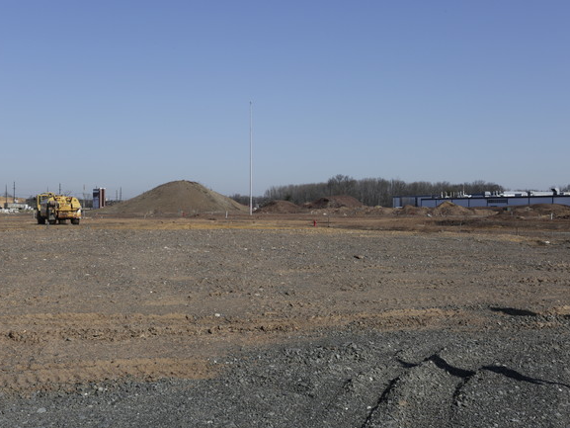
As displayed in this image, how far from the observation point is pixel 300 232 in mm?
30679

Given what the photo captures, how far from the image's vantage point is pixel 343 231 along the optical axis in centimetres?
3290

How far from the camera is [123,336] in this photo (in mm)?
8940

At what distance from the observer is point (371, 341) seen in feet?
28.8

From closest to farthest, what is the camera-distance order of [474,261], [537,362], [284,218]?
[537,362] → [474,261] → [284,218]

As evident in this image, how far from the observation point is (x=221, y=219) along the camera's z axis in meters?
55.5

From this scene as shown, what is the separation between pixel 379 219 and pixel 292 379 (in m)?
51.2

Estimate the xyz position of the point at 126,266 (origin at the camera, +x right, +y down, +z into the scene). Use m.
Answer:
(-4.14, 1.37, 15.87)

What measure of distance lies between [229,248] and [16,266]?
6.79 metres

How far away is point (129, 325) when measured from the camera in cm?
971

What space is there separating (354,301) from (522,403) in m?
5.80

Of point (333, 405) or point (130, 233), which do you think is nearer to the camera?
point (333, 405)

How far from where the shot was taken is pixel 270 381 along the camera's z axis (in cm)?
701

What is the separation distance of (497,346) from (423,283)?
5.74 m

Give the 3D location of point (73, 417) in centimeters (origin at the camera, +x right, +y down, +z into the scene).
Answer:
(-204, 196, 585)

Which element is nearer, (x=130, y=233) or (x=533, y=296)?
(x=533, y=296)

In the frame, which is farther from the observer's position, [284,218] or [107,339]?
[284,218]

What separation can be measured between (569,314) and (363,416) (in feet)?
22.4

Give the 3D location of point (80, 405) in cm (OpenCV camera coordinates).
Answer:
(-208, 195, 617)

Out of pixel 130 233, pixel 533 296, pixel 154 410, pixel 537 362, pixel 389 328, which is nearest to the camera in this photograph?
pixel 154 410

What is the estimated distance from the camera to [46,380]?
690 centimetres

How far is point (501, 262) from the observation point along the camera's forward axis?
18.1 m

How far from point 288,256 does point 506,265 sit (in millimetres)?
6410
